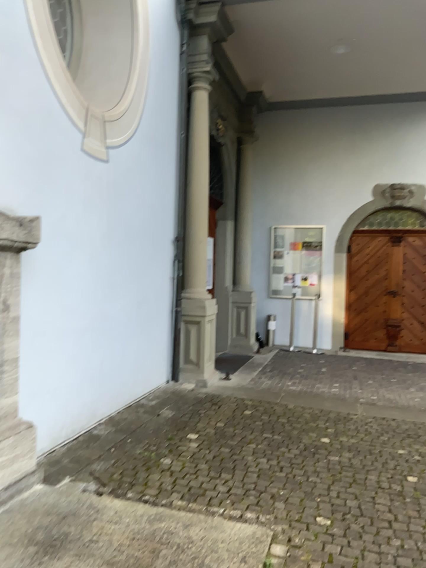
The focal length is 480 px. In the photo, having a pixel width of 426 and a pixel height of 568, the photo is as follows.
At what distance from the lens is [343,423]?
4.58 meters

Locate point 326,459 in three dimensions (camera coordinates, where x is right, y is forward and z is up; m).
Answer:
(0.88, 3.69, -1.40)

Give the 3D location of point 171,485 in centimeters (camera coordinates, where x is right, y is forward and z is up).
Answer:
(-26, 304, -132)

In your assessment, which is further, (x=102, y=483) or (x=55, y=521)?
(x=102, y=483)

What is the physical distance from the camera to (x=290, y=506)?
2873 millimetres

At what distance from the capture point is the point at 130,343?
4836 millimetres

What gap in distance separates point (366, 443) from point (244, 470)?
4.35 ft

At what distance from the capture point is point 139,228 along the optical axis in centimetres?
486

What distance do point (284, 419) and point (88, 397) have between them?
1876mm

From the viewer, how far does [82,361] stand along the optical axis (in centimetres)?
383

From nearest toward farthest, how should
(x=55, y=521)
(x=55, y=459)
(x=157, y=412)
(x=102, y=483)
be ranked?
(x=55, y=521), (x=102, y=483), (x=55, y=459), (x=157, y=412)

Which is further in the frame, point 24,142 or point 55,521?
point 24,142

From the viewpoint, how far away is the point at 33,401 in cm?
318

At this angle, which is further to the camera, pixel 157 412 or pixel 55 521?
pixel 157 412

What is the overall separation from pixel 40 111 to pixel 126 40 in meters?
1.88

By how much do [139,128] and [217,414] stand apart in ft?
9.61

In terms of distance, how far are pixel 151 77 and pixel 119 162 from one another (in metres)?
1.20

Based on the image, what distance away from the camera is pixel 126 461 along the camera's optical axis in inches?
133

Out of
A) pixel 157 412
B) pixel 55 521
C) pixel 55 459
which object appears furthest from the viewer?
pixel 157 412

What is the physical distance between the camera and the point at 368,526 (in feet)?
8.81

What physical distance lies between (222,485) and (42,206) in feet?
7.21

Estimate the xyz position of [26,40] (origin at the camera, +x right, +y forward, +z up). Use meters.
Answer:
(-1.16, 2.99, 1.49)

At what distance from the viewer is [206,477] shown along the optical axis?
10.5 feet
